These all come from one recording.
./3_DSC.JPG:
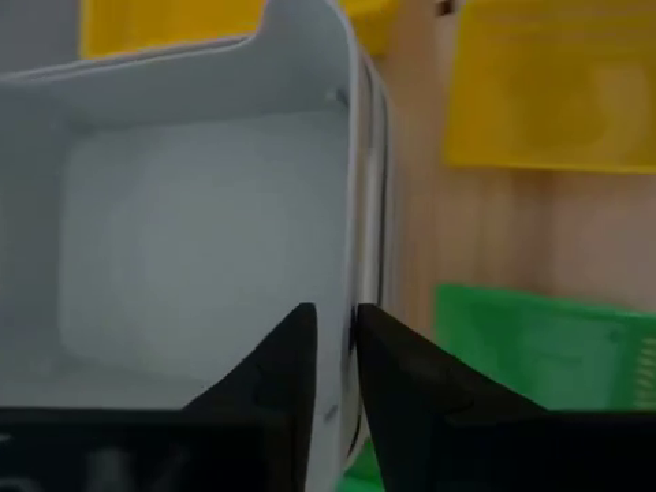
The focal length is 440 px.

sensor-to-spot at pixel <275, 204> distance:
0.191 meters
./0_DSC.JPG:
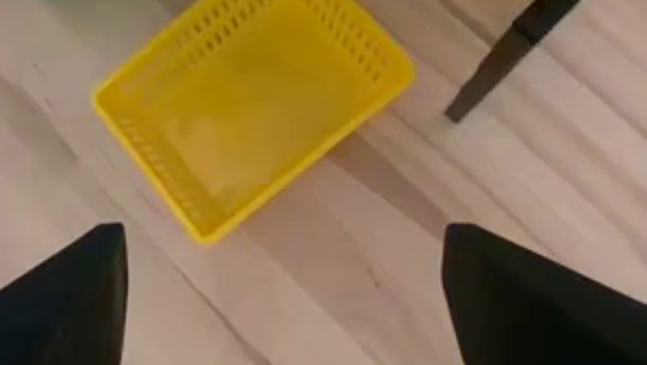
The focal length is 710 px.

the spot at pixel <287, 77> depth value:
0.448 meters
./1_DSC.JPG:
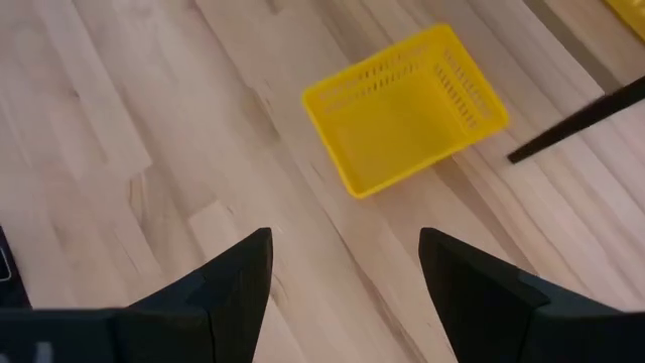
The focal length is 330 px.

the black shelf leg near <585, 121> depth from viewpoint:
0.223 meters
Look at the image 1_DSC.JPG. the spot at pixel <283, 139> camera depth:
0.361 meters
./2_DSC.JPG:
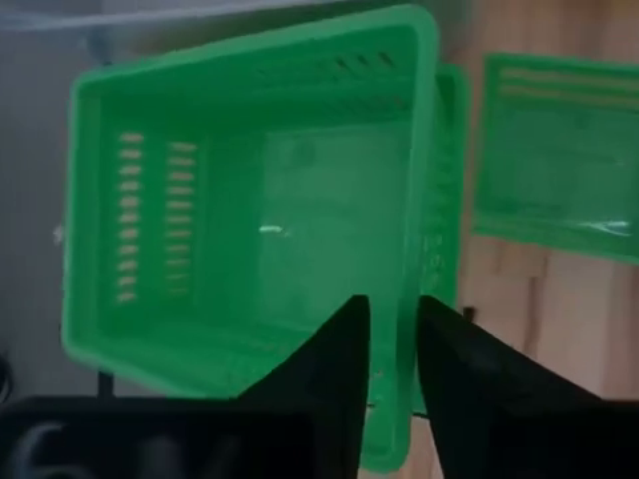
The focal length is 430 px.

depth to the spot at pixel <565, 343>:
0.291 meters
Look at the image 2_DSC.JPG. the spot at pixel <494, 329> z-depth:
0.308 meters
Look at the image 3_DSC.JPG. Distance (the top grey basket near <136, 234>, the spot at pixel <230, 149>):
0.066 meters
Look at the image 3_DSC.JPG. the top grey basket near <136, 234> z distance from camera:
0.214 meters
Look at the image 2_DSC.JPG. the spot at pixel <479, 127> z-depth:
0.307 meters
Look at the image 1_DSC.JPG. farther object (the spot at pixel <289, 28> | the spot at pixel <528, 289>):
the spot at pixel <289, 28>
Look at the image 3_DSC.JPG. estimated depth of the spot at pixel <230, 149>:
0.197 meters
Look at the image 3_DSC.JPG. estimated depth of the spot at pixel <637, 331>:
0.299 meters
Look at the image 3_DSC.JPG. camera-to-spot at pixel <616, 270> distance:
0.319 meters
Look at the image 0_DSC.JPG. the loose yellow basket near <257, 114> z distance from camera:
0.446 meters
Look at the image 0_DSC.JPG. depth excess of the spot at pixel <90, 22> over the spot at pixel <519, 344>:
0.367 meters
